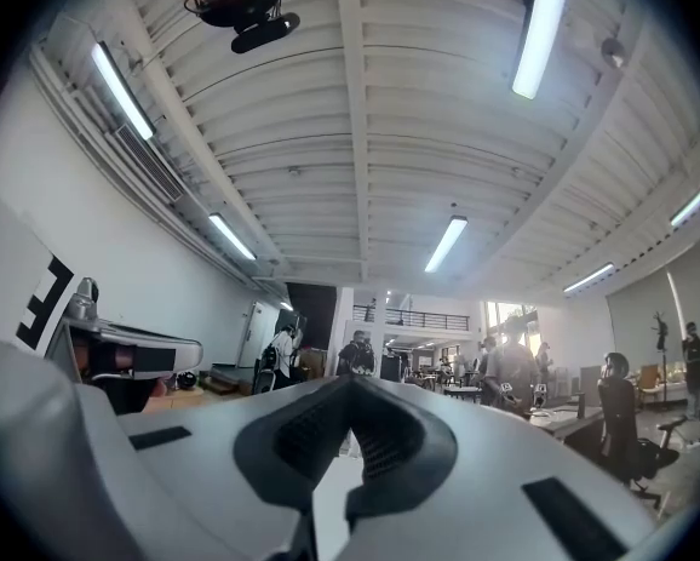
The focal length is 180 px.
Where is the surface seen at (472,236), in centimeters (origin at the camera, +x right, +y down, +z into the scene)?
(168.7, -61.5, 220.0)

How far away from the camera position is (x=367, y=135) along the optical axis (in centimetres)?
133.2

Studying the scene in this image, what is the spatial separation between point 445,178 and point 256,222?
252.9cm

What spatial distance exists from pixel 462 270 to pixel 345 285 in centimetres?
228.5

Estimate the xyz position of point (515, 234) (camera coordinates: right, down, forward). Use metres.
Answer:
(1.984, -0.576, 1.714)

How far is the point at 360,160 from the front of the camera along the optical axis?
1.457 m

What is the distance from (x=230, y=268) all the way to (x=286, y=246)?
1.479 metres

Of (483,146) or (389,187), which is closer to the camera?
(483,146)

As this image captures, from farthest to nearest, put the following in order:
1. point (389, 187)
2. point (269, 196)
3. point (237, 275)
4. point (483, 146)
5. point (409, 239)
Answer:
point (237, 275) → point (409, 239) → point (269, 196) → point (389, 187) → point (483, 146)

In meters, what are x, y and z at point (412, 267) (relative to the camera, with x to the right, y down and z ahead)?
(1.122, -0.244, 3.184)

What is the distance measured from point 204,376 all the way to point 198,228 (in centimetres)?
291.6

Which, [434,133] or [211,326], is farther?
[211,326]

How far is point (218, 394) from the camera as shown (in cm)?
257.1

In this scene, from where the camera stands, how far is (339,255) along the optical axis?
10.474 ft

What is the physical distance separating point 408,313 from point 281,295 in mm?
4824

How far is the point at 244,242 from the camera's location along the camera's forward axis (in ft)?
8.626

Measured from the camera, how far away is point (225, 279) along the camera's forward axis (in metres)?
3.857

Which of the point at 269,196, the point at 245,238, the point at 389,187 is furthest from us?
the point at 245,238

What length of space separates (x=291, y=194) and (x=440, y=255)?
2011 mm

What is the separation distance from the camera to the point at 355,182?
182.4 cm

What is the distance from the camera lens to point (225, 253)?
11.549 feet

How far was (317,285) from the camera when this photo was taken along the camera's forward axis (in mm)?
4375

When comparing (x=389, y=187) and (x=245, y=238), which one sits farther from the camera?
(x=245, y=238)
